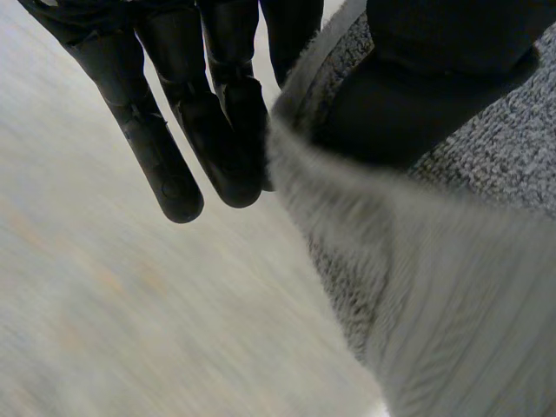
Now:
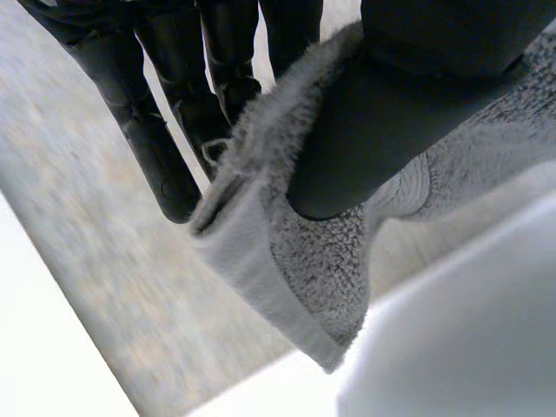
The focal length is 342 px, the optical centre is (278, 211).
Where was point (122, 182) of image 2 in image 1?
[71, 349]
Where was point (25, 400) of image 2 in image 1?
out of view
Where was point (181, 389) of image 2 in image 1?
out of view
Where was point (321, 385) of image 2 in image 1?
out of view
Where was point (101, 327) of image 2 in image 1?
out of view
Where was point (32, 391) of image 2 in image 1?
out of view
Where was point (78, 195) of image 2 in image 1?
[21, 376]
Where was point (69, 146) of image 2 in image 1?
[7, 323]
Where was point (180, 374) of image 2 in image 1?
out of view
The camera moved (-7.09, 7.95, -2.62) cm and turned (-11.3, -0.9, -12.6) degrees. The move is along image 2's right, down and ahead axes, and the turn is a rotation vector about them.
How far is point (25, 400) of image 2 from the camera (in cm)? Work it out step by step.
Same point in image 1: out of view, so can't triangulate
Depth: about 44.2 cm
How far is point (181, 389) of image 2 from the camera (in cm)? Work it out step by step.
Same point in image 1: out of view, so can't triangulate
Depth: about 58.0 cm
